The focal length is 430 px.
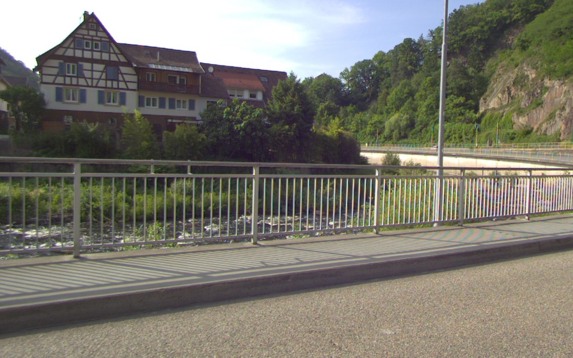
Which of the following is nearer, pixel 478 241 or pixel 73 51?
pixel 478 241

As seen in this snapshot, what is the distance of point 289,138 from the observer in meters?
50.6

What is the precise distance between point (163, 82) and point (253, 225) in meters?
45.4

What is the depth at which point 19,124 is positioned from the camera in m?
43.1

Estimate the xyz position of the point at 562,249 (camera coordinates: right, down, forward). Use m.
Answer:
(4.96, 1.22, 7.56)

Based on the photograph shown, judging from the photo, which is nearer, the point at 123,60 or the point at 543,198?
the point at 543,198

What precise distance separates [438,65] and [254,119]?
37.7 meters

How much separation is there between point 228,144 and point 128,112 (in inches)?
491

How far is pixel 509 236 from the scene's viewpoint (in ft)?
25.2

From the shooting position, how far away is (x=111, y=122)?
43.8 m

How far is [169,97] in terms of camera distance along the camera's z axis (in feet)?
165

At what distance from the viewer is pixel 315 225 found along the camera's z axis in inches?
284

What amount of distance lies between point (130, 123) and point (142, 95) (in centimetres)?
816

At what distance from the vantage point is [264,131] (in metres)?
46.3

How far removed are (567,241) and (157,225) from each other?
7.76 m

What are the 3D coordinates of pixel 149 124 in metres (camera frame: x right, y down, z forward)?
(-13.93, -5.44, 45.23)

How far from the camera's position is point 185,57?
51774 millimetres

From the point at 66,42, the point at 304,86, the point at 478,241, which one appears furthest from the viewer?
the point at 304,86

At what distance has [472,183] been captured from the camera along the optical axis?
906cm

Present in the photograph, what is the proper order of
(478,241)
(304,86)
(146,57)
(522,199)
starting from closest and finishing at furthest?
(478,241), (522,199), (146,57), (304,86)

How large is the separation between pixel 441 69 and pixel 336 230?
411 centimetres

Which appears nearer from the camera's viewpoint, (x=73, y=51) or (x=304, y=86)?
(x=73, y=51)

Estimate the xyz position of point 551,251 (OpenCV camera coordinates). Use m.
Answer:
(4.66, 1.22, 7.40)
